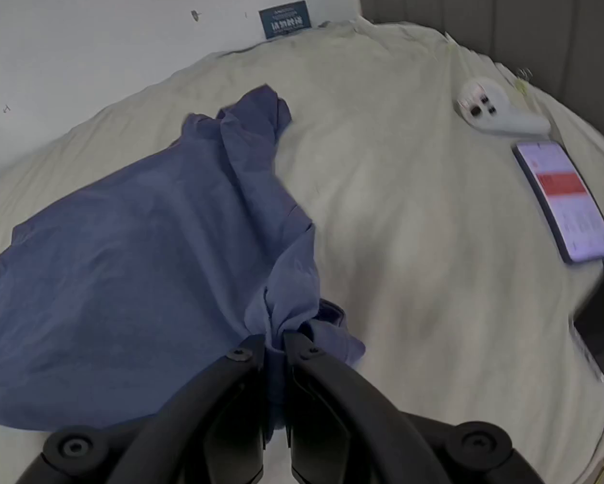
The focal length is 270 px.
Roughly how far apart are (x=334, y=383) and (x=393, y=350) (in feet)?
0.406

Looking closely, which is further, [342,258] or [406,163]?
[406,163]

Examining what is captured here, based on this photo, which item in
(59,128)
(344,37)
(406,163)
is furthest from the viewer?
(59,128)

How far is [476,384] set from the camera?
0.491 feet

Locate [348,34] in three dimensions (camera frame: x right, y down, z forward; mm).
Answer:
(135, -534, 574)

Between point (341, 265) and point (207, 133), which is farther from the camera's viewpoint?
point (207, 133)

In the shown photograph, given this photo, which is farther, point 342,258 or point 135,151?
point 135,151

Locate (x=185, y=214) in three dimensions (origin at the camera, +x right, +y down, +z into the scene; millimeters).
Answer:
(-109, -24, 240)

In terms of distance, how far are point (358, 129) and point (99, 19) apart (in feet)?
3.435

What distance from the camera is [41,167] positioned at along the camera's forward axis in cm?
56.7

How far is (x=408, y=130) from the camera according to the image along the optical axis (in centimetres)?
29.3

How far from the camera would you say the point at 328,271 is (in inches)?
8.75

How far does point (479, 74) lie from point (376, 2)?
53.5 cm

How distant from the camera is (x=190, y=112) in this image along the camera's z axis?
0.462 meters

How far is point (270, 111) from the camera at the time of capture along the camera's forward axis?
313 millimetres

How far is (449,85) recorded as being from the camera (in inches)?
12.82

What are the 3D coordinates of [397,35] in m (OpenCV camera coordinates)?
(0.236, -0.472, 0.496)

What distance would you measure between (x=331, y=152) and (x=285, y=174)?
59mm

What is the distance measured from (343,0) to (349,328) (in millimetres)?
1117

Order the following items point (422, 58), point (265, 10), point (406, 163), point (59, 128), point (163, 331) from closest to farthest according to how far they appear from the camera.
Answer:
point (163, 331), point (406, 163), point (422, 58), point (265, 10), point (59, 128)

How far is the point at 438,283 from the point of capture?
0.197 meters

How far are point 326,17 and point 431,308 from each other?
3.524 feet

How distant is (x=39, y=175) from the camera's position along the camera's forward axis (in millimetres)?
521
